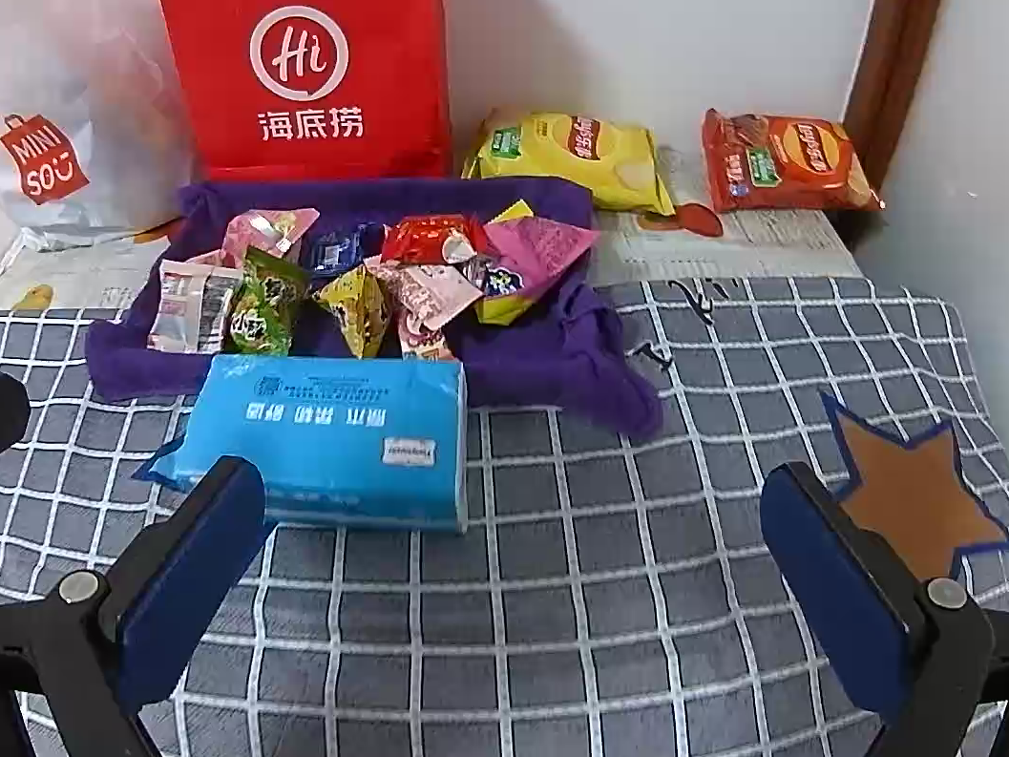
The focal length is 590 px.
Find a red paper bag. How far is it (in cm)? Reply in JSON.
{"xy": [309, 48], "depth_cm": 41.7}
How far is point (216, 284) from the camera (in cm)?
37.5
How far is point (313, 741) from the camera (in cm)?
21.4
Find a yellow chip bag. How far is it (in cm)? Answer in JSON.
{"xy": [568, 151], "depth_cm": 52.8}
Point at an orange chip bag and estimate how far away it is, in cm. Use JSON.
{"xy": [788, 161], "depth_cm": 54.3}
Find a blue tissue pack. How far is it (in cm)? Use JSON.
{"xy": [330, 428], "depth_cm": 28.9}
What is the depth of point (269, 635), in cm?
25.6
